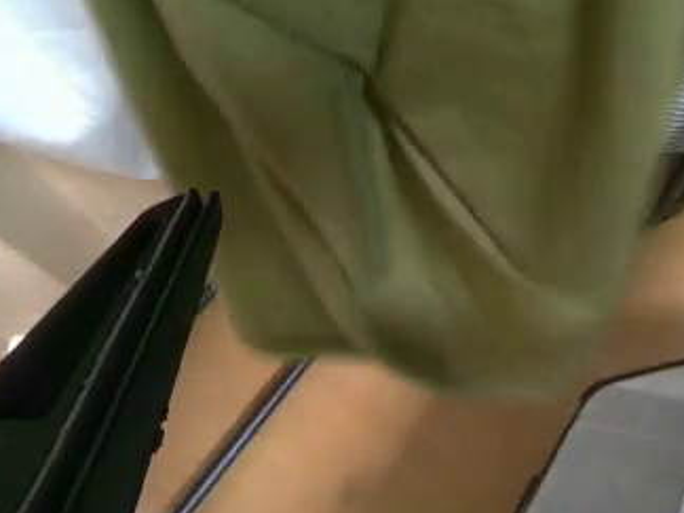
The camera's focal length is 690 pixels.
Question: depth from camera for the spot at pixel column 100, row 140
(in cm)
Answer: Approximately 45.0cm

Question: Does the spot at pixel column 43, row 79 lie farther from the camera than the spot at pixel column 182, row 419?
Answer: No

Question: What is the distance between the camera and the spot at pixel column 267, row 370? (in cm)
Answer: Approximately 85.9cm

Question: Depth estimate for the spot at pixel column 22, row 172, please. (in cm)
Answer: Approximately 68.9cm

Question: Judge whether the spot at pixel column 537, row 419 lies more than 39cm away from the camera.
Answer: Yes

